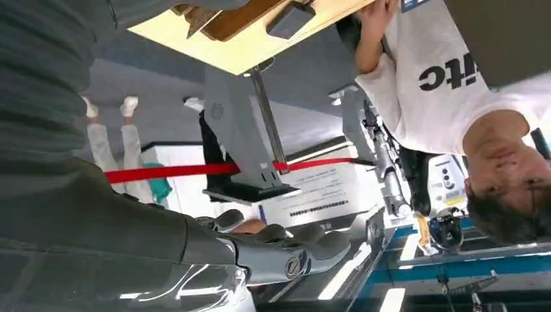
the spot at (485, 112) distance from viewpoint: 0.7 meters
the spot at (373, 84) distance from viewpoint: 0.9 meters
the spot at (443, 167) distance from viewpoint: 1.8 meters
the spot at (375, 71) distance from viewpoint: 0.9 meters
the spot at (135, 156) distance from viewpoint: 2.3 meters
